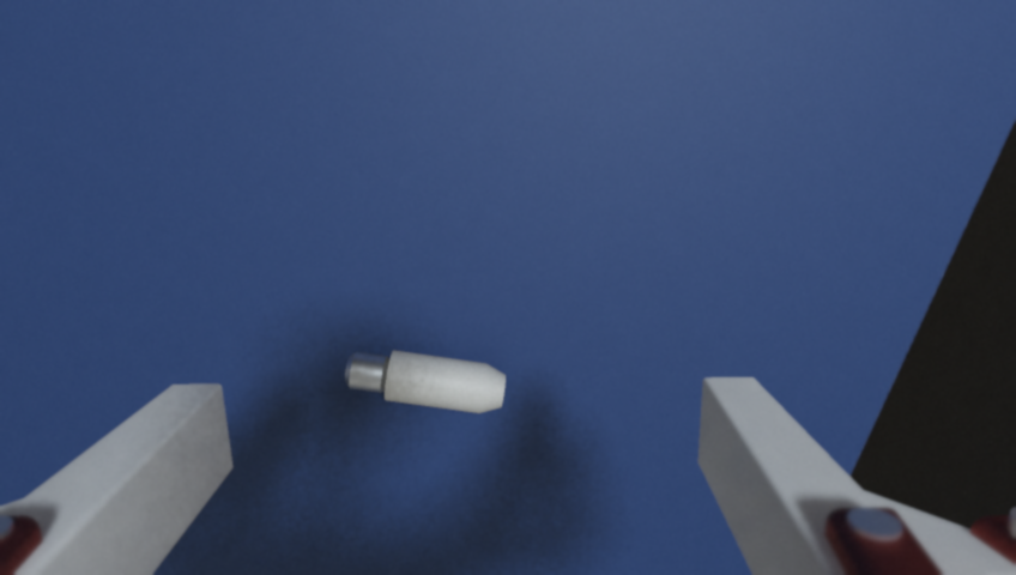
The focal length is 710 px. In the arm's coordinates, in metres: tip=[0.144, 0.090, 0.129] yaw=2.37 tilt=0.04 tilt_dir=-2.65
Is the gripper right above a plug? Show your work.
Plug: at (428, 380)
Where the gripper would land: (487, 260)
Offset right in the image ≈ -0.019 m
Offset up in the image ≈ -0.037 m
Image right, in the arm's axes = (cos(yaw), sin(yaw)) = (cos(2.37), sin(2.37)) = (-0.717, 0.697)
Image up, in the arm's axes = (-sin(yaw), cos(yaw)) = (-0.697, -0.717)
Move = offset right × image right + offset up × image up = -0.019 × (-0.717, 0.697) + (-0.037) × (-0.697, -0.717) = (0.039, 0.013) m
Target = tip + move = (0.144, 0.090) + (0.039, 0.013) = (0.183, 0.103) m
Length of the move = √(0.039² + 0.013²) = 0.041 m
Lined up (within 0.02 m)? 0.041 ≥ 0.02, so no
